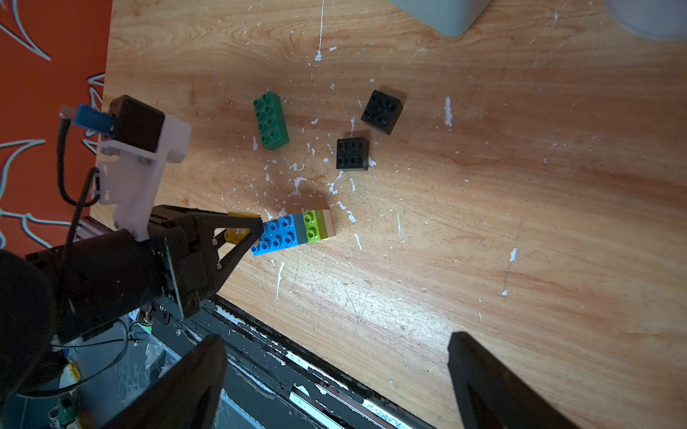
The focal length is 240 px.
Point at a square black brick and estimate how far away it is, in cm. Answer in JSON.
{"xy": [351, 148], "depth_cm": 26.2}
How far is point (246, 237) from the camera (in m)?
0.247
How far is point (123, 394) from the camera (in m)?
0.503
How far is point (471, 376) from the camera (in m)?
0.084
